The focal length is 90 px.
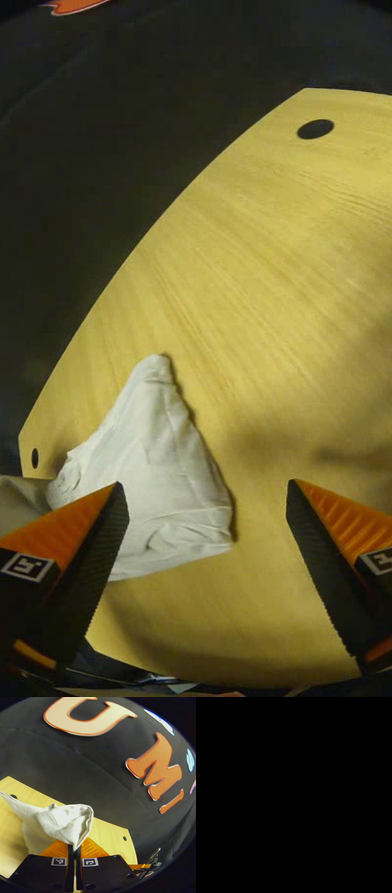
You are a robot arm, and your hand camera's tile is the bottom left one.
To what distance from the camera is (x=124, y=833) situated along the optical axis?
2.202 feet

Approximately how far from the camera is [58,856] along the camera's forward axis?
63 millimetres

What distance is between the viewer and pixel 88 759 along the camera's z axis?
11.91 inches

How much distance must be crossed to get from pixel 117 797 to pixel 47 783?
35.4 cm

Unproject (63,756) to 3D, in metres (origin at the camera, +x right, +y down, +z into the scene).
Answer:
(-0.121, -0.168, 0.279)

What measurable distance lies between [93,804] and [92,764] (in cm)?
24.7

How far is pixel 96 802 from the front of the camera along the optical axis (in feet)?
1.524

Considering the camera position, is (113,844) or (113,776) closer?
(113,776)

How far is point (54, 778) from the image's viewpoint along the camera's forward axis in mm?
336

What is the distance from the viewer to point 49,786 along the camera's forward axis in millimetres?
360

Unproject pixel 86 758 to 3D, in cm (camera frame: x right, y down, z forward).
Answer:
(-3.4, -15.4, 30.0)

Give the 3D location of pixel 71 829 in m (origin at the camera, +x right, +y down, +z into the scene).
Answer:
(-0.035, 0.056, 0.111)

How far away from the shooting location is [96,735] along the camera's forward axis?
0.796 ft

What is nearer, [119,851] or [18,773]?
[18,773]

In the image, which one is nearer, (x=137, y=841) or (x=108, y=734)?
(x=108, y=734)

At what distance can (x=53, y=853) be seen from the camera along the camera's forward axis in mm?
67

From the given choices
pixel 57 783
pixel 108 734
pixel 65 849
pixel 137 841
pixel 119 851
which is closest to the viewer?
pixel 65 849

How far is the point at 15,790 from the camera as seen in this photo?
0.314 m

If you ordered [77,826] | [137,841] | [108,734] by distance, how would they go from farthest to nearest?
[137,841] > [108,734] > [77,826]

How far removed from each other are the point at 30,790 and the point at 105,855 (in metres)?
0.513

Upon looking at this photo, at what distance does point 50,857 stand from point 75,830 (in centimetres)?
6.1

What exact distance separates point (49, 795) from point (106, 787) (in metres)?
0.296

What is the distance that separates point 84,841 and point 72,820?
4.3 centimetres
